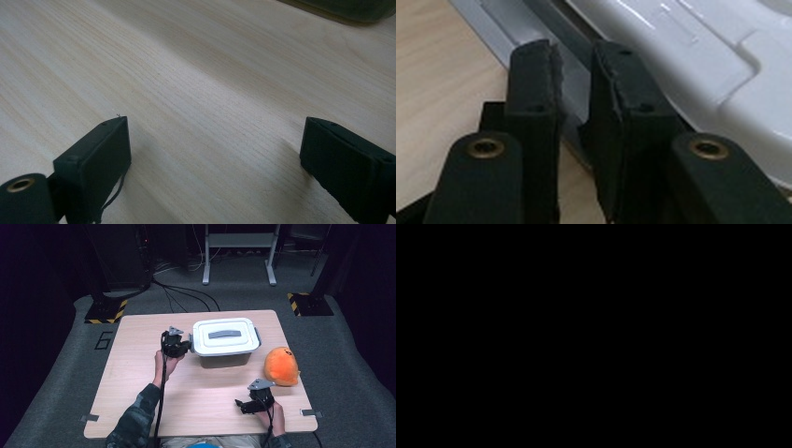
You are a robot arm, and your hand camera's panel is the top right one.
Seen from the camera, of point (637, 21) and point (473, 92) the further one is point (473, 92).
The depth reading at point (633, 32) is 101 mm.
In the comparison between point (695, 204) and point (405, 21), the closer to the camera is point (695, 204).
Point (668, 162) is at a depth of 77 mm.
